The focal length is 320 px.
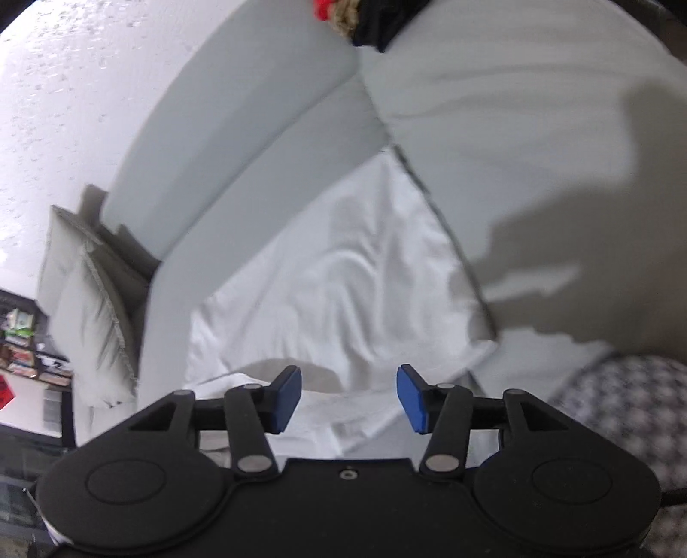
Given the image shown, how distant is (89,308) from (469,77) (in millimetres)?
1053

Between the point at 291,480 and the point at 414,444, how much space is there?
22.7cm

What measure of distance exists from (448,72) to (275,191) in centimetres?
33.2

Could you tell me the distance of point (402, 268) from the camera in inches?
11.13

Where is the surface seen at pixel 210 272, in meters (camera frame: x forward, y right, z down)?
(0.567, -0.266, -0.050)

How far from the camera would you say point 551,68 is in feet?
0.541

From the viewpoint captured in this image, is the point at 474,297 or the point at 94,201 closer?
the point at 474,297

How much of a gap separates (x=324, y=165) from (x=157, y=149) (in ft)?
1.574

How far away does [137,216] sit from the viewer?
754 millimetres

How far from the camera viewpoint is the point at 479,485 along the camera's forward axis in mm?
48

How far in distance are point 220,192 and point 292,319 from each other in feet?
1.580

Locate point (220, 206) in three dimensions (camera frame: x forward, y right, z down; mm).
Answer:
(626, -278, -198)

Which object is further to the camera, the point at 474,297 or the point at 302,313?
the point at 302,313

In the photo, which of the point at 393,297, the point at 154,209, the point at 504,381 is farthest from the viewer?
the point at 154,209

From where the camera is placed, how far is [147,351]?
724 millimetres

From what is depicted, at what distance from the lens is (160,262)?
2.869ft

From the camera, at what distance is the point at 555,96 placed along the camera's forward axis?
166mm

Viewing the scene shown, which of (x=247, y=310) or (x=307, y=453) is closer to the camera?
(x=307, y=453)

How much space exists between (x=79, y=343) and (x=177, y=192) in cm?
64.9

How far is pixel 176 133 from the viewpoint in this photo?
1.855 ft

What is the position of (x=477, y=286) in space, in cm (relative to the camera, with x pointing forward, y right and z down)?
(22.4, 9.5, -0.9)

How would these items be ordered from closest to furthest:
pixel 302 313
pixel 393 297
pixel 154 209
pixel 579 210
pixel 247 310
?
1. pixel 579 210
2. pixel 393 297
3. pixel 302 313
4. pixel 247 310
5. pixel 154 209

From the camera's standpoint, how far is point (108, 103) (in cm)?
53.7
